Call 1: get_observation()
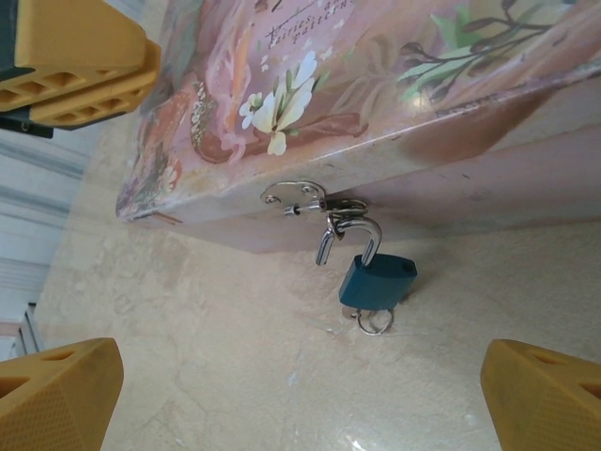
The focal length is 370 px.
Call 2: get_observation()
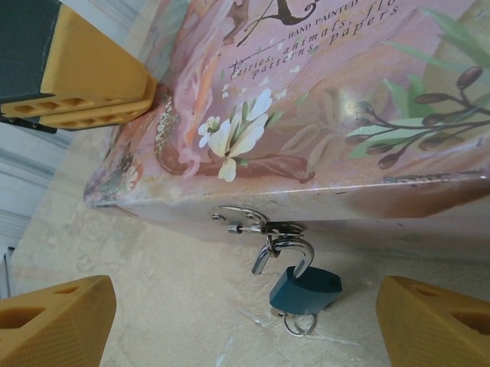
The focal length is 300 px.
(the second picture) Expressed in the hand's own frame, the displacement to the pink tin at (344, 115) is 0.02 m right, 0.05 m up and 0.00 m forward.
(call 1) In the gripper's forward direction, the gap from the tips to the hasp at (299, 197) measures 0.03 m.
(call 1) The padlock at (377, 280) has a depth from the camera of 0.14 m.
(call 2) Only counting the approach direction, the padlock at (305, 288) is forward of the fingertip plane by 0.02 m.
